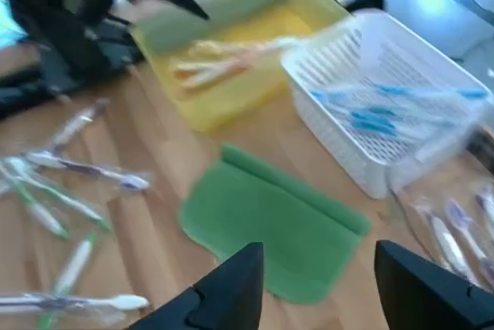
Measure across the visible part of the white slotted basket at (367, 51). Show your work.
Physical size ~ 15.7 cm
Edge pixels: (323, 146), (435, 49)
Size in the image = sqrt((435 - 323)**2 + (146 - 49)**2) = 148 px
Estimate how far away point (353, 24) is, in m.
0.420
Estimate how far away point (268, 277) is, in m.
0.355
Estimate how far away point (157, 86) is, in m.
0.508
